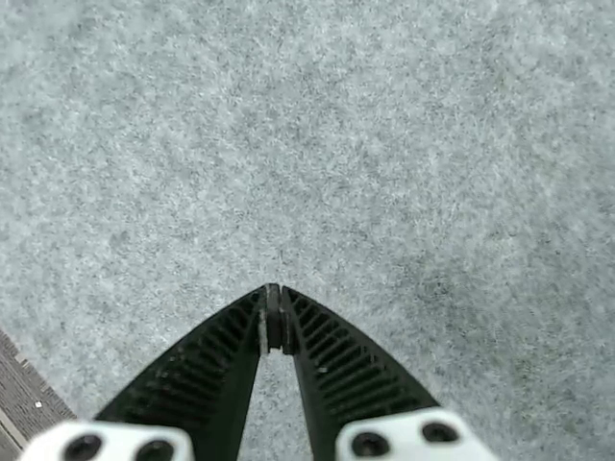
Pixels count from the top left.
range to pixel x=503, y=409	18.9cm
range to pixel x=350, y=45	18.7cm
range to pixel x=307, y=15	18.9cm
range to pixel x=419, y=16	18.3cm
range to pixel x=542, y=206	18.1cm
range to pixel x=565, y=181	17.9cm
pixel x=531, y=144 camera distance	18.0cm
